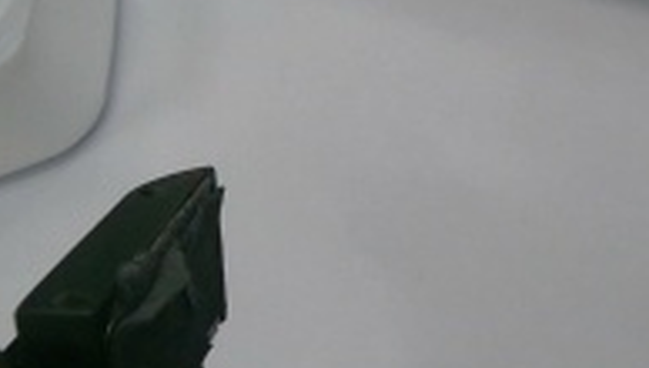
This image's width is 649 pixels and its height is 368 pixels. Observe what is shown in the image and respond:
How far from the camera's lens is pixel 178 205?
9.2cm

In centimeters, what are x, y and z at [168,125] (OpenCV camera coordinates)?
(-5.8, -2.2, 28.5)

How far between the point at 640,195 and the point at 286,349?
0.113m

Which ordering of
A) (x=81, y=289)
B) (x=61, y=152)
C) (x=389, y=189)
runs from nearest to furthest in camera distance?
(x=81, y=289) < (x=389, y=189) < (x=61, y=152)

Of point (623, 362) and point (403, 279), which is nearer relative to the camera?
point (623, 362)

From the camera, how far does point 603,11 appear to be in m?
0.237

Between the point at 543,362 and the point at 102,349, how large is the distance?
146 mm

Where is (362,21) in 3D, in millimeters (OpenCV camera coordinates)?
(15, -62, 276)

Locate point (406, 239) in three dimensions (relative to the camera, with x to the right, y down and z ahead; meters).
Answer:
(0.026, 0.017, 0.222)

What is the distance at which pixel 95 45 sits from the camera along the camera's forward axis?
29.5cm

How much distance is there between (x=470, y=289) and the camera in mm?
206

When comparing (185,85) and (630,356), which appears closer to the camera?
(630,356)

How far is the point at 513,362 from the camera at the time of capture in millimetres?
191

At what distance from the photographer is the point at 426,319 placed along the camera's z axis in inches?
8.14

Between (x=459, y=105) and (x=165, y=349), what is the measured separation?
6.96 inches

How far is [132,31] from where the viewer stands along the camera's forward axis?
0.323 metres

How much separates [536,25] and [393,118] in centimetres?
6.0

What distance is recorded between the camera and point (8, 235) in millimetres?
286

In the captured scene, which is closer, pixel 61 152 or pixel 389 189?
pixel 389 189

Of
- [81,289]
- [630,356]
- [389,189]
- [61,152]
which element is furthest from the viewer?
[61,152]

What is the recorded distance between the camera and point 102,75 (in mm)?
299
